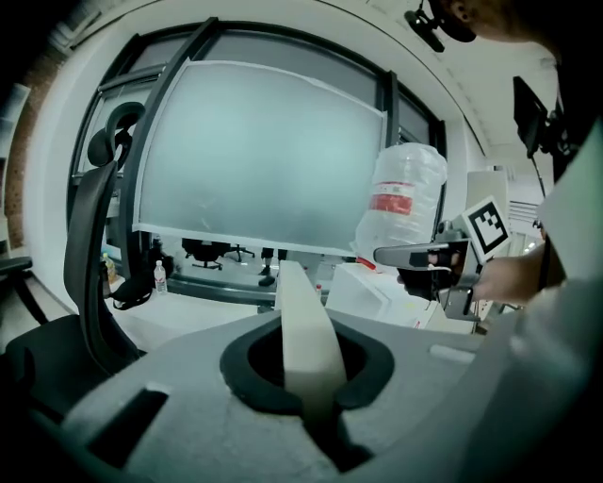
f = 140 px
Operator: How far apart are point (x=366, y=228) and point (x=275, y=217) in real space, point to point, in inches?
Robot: About 22.0in.
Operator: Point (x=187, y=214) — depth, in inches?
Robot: It's roughly 28.4in from the lens.
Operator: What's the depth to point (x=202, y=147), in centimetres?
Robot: Looks like 65.5cm.
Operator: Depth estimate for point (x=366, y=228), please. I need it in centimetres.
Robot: About 48.6cm.
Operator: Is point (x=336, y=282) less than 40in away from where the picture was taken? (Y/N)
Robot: Y.
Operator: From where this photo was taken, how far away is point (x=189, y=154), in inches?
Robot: Point (x=189, y=154) sits about 25.3in away.
